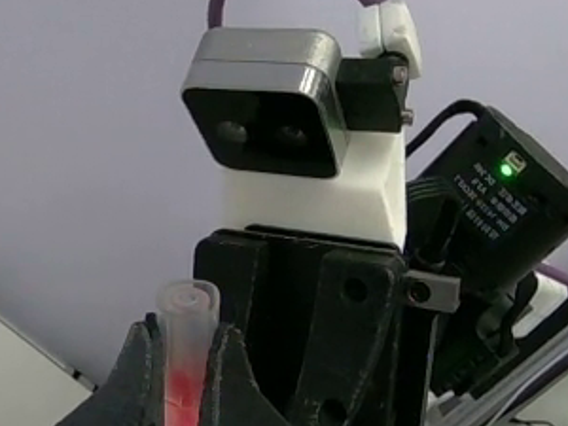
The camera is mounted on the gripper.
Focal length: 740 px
Is the surface at (x=209, y=360) less than 57 mm from the camera? True or false?
=> false
Ranking the surface at (x=245, y=313) and the surface at (x=67, y=16) by distance from the camera, which comes out farther?
=> the surface at (x=67, y=16)
i need the depth for the surface at (x=383, y=141)
=> 230 mm
What's the camera depth reading for the surface at (x=159, y=14)?
=> 749 mm
